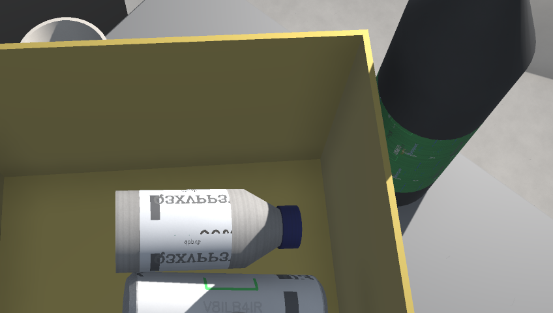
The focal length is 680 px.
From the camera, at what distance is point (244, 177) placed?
63.9 cm

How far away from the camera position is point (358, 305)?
0.512 meters

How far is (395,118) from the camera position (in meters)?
0.499

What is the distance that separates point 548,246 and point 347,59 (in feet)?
0.983

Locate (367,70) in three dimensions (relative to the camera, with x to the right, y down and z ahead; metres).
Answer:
(0.059, -0.056, 0.444)

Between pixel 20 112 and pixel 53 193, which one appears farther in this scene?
pixel 53 193

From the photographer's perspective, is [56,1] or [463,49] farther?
[56,1]

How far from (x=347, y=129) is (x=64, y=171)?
0.889ft

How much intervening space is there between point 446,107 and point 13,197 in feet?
1.286

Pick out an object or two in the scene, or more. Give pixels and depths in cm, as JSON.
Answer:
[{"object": "bottle", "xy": [199, 229], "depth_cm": 43.5}]

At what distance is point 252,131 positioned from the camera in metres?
0.578

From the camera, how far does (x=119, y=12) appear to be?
3.199 feet

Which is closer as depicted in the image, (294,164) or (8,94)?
(8,94)

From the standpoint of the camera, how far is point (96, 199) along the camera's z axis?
2.037 ft

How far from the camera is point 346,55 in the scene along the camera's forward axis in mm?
475

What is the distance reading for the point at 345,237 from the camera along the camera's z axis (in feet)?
1.805

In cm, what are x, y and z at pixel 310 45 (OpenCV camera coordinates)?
(2.3, -7.4, 45.8)

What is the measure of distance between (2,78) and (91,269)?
204 mm
